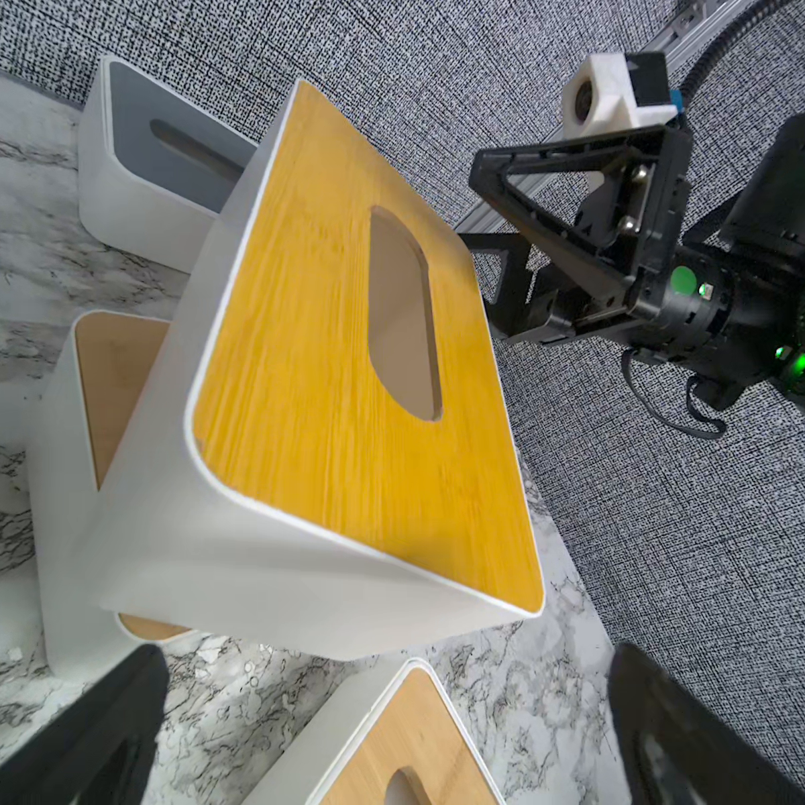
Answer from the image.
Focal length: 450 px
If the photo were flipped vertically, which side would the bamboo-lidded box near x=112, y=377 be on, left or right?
left
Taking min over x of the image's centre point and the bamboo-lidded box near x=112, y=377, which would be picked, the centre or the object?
the object
